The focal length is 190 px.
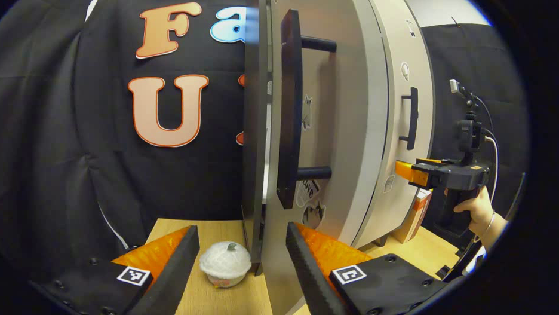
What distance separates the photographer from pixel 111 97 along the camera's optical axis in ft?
1.677

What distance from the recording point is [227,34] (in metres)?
0.604

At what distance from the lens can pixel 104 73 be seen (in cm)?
45.9

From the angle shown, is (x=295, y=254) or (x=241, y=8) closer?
(x=295, y=254)

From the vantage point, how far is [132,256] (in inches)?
2.87

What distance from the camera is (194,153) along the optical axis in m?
0.703

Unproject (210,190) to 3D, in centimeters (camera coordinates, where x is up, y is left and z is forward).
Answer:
(-16.7, 29.2, 77.7)

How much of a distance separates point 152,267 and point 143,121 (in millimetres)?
730

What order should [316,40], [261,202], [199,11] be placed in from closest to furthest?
[316,40] → [261,202] → [199,11]

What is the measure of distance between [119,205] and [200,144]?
1.724 feet

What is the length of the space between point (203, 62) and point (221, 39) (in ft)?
0.458

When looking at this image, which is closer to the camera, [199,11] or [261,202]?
[261,202]

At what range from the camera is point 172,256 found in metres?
0.089

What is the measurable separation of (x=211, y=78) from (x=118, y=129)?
454 millimetres

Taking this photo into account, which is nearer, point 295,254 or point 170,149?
point 295,254

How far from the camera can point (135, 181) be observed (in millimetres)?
645

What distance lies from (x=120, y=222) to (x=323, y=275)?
0.992 meters

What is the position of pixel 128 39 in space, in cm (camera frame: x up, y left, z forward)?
(55.6, 60.1, 45.2)

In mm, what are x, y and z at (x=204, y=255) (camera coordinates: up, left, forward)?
(-285, 170, 394)

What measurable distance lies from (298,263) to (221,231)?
72.0 cm

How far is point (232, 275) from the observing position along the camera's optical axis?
14.46 inches

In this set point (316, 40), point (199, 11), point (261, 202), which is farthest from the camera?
point (199, 11)

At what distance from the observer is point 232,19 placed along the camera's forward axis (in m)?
0.589
